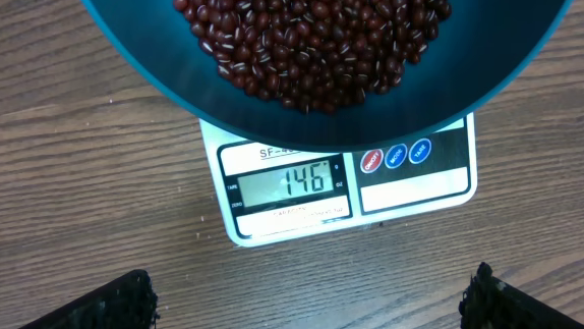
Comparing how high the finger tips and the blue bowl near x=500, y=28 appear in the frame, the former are lower.
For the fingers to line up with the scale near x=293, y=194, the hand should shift 1.3cm left.
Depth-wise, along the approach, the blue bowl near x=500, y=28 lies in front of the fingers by 6.5cm.
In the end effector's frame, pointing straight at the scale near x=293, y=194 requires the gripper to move down.
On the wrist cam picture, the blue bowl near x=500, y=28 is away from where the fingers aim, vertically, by 6.7cm up.
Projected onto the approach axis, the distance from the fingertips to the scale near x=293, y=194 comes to 9.5cm.
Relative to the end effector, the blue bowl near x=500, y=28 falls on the right.
